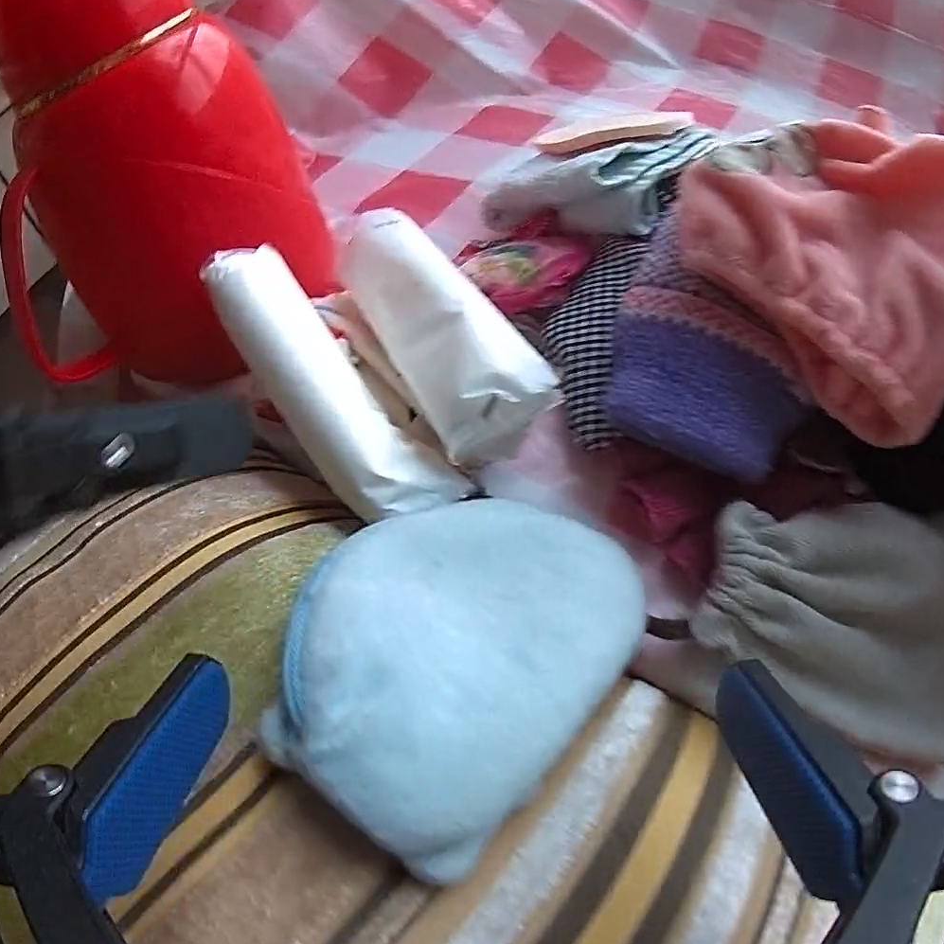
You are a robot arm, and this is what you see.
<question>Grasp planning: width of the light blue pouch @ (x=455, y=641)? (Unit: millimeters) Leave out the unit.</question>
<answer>75</answer>
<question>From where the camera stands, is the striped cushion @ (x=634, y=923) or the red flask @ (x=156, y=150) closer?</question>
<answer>striped cushion</answer>
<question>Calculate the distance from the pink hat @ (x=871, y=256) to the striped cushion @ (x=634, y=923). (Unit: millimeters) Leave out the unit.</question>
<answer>215</answer>
